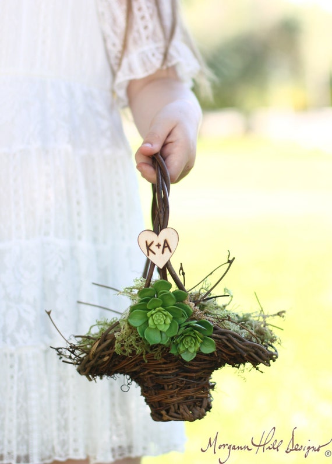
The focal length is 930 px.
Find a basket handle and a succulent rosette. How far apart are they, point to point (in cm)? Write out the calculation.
Basket handle: pixel (160, 219), depth ≈ 94.2 cm
Succulent rosette: pixel (159, 312), depth ≈ 90.3 cm
Offset across the image ≈ 9.1 cm
Depth offset = 94.2 - 90.3 = 3.9 cm
Straight-line distance = √(offset across the image² + depth offset²) = √(9.1² + 3.9²) = 9.9 cm
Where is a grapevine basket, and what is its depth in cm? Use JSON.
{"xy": [169, 369], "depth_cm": 93.6}
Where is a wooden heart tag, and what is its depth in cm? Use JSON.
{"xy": [158, 245], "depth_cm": 92.9}
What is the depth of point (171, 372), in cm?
93.6
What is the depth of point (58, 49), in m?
1.202
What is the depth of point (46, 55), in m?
1.190
